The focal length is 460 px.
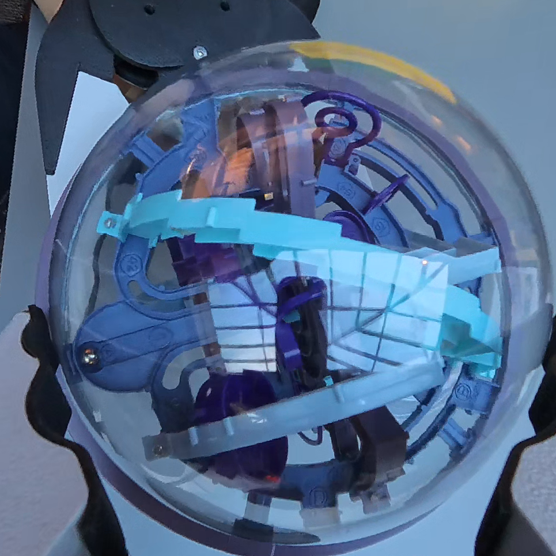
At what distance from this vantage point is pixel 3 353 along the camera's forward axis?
0.337ft

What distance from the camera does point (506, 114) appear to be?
1.257 feet

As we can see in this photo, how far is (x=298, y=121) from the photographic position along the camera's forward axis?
125mm

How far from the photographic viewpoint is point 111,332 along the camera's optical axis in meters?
0.12

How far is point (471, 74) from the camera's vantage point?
0.38 metres

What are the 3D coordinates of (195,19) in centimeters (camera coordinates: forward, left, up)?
(19.4, 3.1, 9.9)

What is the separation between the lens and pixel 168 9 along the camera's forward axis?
0.628ft

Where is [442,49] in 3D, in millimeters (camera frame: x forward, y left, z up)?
(382, -134, 180)

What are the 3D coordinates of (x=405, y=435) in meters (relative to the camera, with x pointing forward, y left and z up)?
(0.110, -0.032, -0.039)

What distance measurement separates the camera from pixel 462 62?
0.39 m

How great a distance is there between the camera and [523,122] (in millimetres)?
385

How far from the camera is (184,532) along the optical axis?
0.12 meters

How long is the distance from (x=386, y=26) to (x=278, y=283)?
0.33 m
